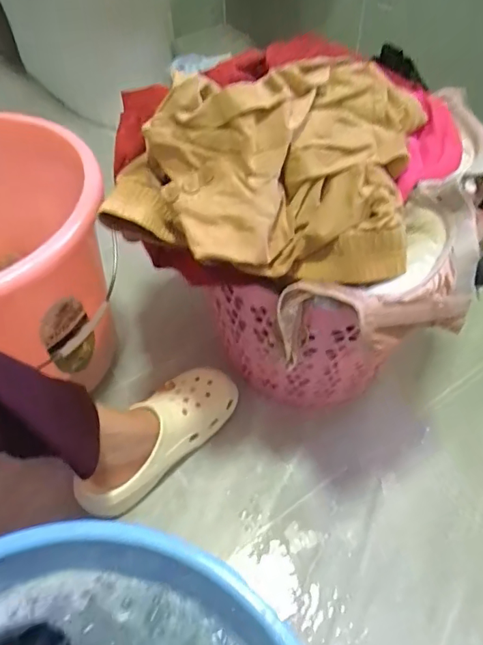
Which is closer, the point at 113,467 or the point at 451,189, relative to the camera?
the point at 451,189

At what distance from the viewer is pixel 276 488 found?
65.1 centimetres

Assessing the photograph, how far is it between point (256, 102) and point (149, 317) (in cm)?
50.7

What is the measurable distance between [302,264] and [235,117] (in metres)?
0.148

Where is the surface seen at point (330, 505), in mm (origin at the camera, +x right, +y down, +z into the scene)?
(117, 241, 638)

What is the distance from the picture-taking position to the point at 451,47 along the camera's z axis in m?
1.055

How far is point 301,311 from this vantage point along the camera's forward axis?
18.96 inches

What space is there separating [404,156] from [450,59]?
2.657 feet

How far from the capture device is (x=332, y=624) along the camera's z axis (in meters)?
0.560

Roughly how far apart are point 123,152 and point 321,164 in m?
0.258

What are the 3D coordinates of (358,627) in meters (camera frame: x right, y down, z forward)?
(0.135, 0.351, 0.559)

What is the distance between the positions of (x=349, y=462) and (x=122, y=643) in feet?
1.127

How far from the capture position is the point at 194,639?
47.9 centimetres

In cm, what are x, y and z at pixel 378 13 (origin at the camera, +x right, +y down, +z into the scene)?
(29.4, -66.1, 103.8)

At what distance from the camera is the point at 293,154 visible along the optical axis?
1.477 feet

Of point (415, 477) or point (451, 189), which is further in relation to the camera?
point (415, 477)

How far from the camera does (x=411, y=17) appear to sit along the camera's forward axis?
1.024m

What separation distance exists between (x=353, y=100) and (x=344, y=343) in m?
0.253

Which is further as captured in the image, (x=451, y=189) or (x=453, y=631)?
(x=453, y=631)

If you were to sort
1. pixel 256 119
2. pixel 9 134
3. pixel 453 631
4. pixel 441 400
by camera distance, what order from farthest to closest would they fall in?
pixel 441 400, pixel 9 134, pixel 453 631, pixel 256 119

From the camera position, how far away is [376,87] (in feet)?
1.600

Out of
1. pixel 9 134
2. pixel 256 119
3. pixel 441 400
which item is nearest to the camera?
pixel 256 119

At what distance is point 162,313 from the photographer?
2.838 ft
